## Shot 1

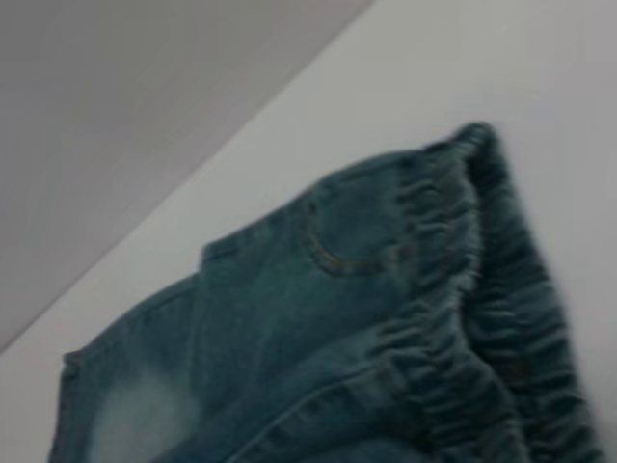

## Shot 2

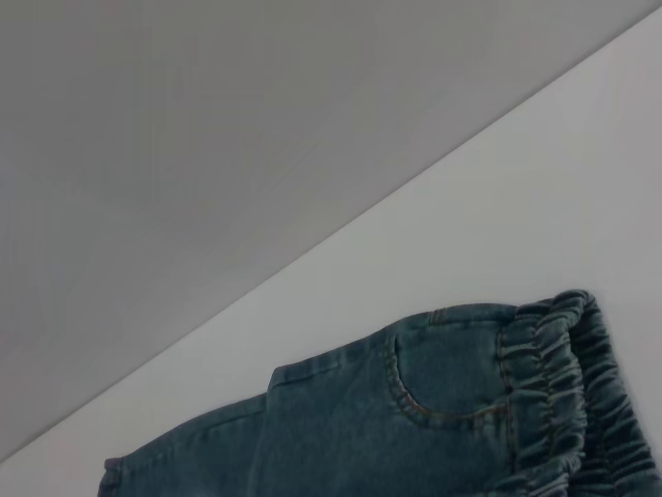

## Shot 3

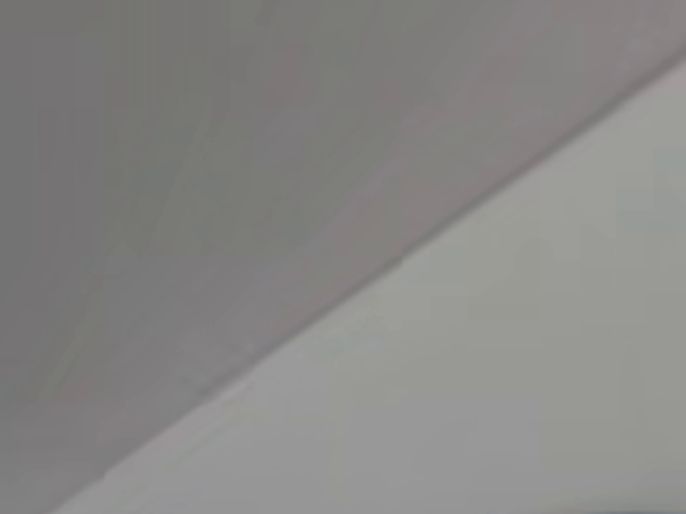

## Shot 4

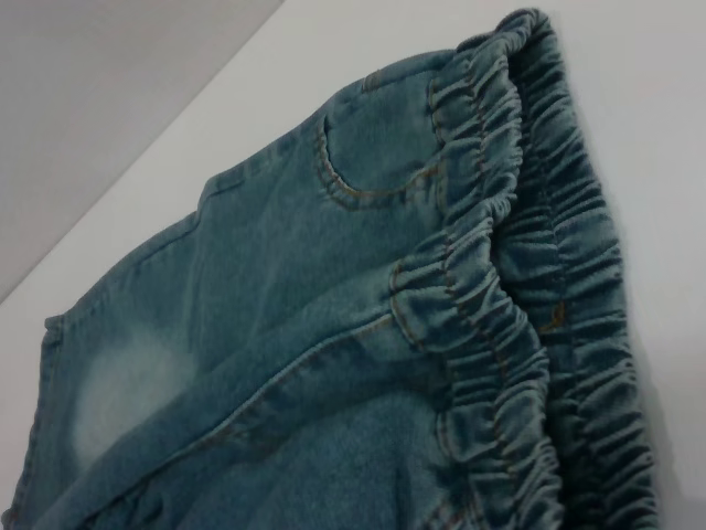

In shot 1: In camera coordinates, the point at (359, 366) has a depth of 286 mm.
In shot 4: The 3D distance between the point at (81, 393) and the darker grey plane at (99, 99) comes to 223 mm.
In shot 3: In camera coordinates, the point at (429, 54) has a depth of 434 mm.
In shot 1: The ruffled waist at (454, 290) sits 254 mm from the camera.
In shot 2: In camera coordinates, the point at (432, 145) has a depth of 471 mm.
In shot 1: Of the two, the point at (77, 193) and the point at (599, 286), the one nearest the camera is the point at (599, 286).
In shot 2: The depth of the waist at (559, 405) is 297 mm.
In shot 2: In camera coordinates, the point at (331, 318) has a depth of 487 mm.
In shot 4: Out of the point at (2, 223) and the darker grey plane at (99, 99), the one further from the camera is the point at (2, 223).
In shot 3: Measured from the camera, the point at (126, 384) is 537 mm away.
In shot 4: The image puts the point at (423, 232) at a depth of 276 mm.
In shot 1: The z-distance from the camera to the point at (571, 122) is 276 mm.
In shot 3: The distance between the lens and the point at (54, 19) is 399 mm.
